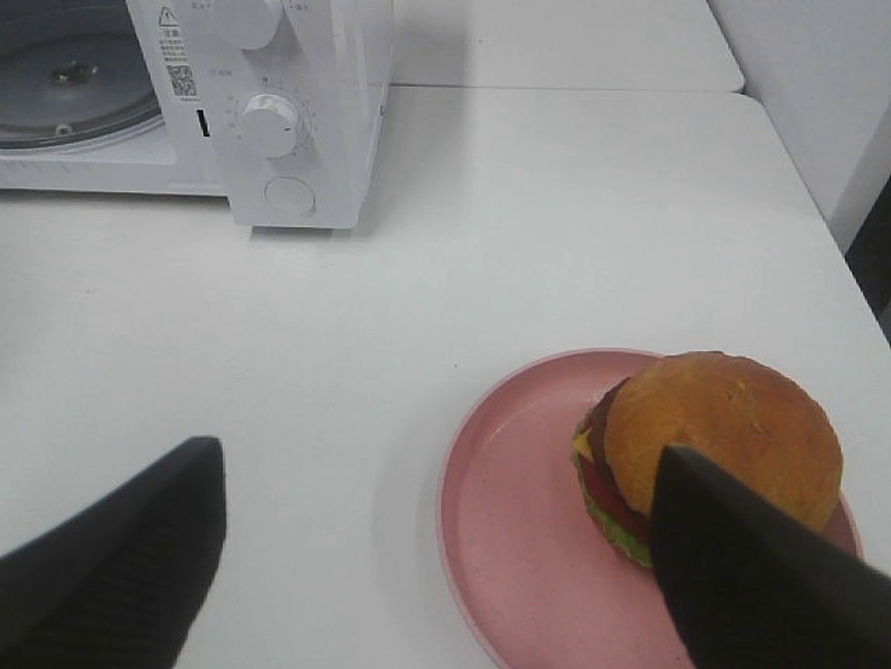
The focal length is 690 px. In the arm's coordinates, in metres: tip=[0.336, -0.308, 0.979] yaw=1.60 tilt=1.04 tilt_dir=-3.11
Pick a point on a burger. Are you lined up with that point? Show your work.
Burger: at (728, 407)
Spot straight below the gripper: below the image
Offset right in the image: about 0.121 m
Offset up in the image: about 0.098 m
Image right, in the arm's axes = (cos(yaw), sin(yaw)) = (cos(1.60), sin(1.60)) = (-0.029, 1.000)
Image up, in the arm's axes = (-sin(yaw), cos(yaw)) = (-1.000, -0.029)
Move = offset right * image right + offset up * image up = 0.121 * (-0.029, 1.000) + 0.098 * (-1.000, -0.029) = (-0.102, 0.118) m
New position = tip + move = (0.336, -0.308) + (-0.102, 0.118) = (0.234, -0.190) m
Length of the move = sqrt((-0.102)^2 + 0.118^2) = 0.156 m
Lined up (within 0.02 m)? 0.156 >= 0.02, so no
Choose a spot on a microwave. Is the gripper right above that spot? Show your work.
Microwave: at (242, 101)
Spot straight below the gripper: below the image
Offset right in the image: about -0.121 m
Offset up in the image: about 0.330 m
Image right, in the arm's axes = (cos(yaw), sin(yaw)) = (cos(1.60), sin(1.60)) = (-0.029, 1.000)
Image up, in the arm's axes = (-sin(yaw), cos(yaw)) = (-1.000, -0.029)
Move = offset right * image right + offset up * image up = -0.121 * (-0.029, 1.000) + 0.330 * (-1.000, -0.029) = (-0.326, -0.131) m
New position = tip + move = (0.336, -0.308) + (-0.326, -0.131) = (0.010, -0.439) m
Length of the move = sqrt((-0.326)^2 + (-0.131)^2) = 0.351 m
Lined up (within 0.02 m)? 0.351 >= 0.02, so no
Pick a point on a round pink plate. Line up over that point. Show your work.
Round pink plate: at (549, 598)
Spot straight below the gripper: below the image
Offset right in the image: about 0.055 m
Offset up in the image: about 0.049 m
Image right, in the arm's axes = (cos(yaw), sin(yaw)) = (cos(1.60), sin(1.60)) = (-0.029, 1.000)
Image up, in the arm's axes = (-sin(yaw), cos(yaw)) = (-1.000, -0.029)
Move = offset right * image right + offset up * image up = 0.055 * (-0.029, 1.000) + 0.049 * (-1.000, -0.029) = (-0.051, 0.054) m
New position = tip + move = (0.336, -0.308) + (-0.051, 0.054) = (0.285, -0.254) m
Length of the move = sqrt((-0.051)^2 + 0.054^2) = 0.074 m
Already lined up (within 0.02 m)? 0.074 >= 0.02, so no
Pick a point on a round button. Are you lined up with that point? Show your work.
Round button: at (288, 195)
Spot straight below the gripper: below the image
Offset right in the image: about -0.104 m
Offset up in the image: about 0.325 m
Image right, in the arm's axes = (cos(yaw), sin(yaw)) = (cos(1.60), sin(1.60)) = (-0.029, 1.000)
Image up, in the arm's axes = (-sin(yaw), cos(yaw)) = (-1.000, -0.029)
Move = offset right * image right + offset up * image up = -0.104 * (-0.029, 1.000) + 0.325 * (-1.000, -0.029) = (-0.322, -0.113) m
New position = tip + move = (0.336, -0.308) + (-0.322, -0.113) = (0.014, -0.421) m
Length of the move = sqrt((-0.322)^2 + (-0.113)^2) = 0.341 m
Lined up (within 0.02 m)? 0.341 >= 0.02, so no
